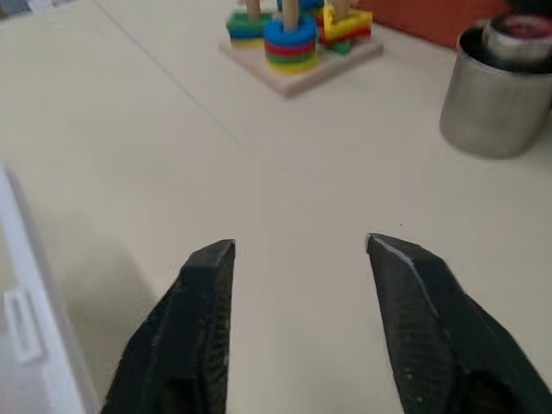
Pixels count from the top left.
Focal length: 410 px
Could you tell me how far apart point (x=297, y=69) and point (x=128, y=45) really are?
8.7 inches

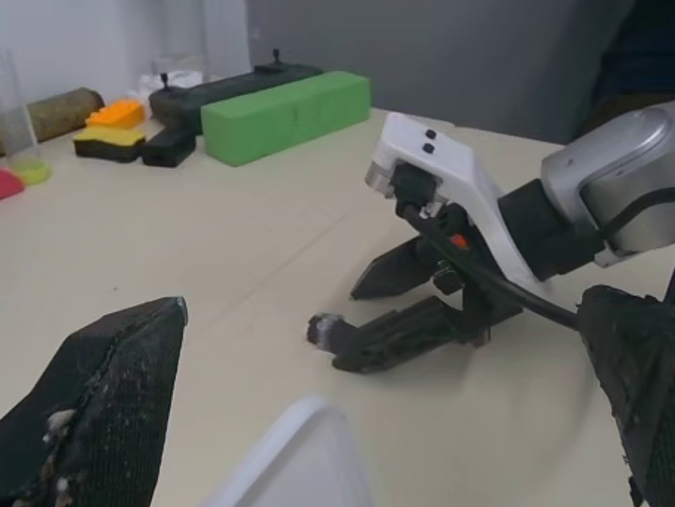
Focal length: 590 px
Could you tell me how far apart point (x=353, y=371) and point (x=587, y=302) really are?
8.6 inches

